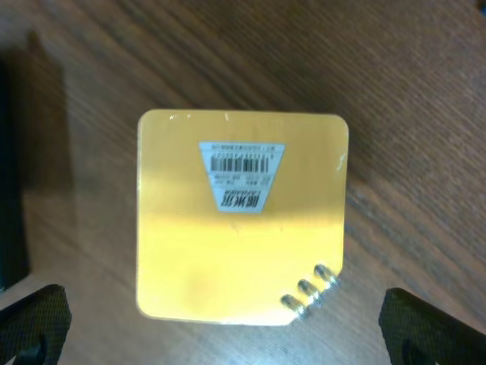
> How far does the arm still need to advance before the fingertips are even with the white barcode label at column 241, row 163? Reply in plain English.
The white barcode label at column 241, row 163 lies ahead of the gripper tips, along the gripper axis, by 4 centimetres.
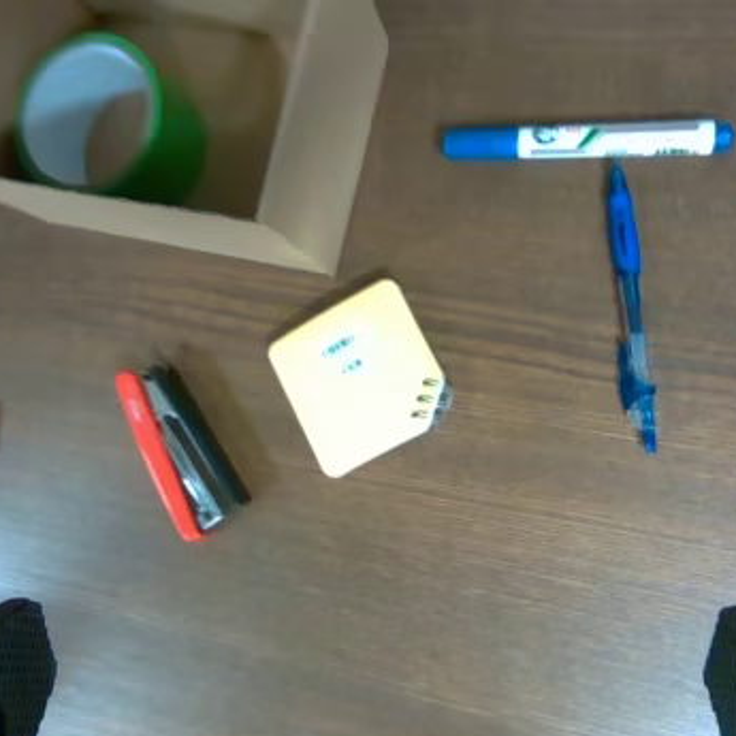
> How far does the arm still need to advance before the fingertips are even with the blue pen at column 632, row 355? Reply in plain English.
The blue pen at column 632, row 355 lies ahead of the gripper tips, along the gripper axis, by 24 centimetres.
